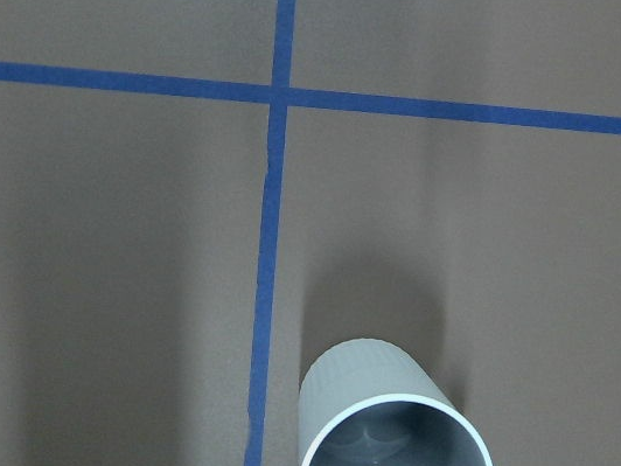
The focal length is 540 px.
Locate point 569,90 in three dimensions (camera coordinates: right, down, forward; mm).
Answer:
(150, -83, 308)

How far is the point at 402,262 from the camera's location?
0.311 m

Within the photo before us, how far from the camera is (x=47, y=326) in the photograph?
0.992ft

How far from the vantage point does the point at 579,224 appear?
0.315 m

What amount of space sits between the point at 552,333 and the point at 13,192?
317 millimetres

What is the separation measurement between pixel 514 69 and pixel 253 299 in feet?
0.651

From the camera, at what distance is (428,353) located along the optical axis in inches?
12.44

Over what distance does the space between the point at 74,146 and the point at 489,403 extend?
279 millimetres

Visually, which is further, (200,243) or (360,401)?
(200,243)

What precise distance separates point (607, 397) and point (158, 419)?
26.8 cm

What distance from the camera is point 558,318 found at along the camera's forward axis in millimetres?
319

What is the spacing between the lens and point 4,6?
0.287 meters

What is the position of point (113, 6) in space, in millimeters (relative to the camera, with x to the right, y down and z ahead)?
(-105, -121, 290)

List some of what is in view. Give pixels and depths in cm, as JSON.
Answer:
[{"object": "cup", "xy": [395, 444], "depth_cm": 31.3}]

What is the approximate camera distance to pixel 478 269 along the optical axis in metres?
0.313

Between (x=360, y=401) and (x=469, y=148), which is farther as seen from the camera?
(x=469, y=148)

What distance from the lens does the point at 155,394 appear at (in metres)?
0.309

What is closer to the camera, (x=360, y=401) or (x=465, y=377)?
(x=360, y=401)
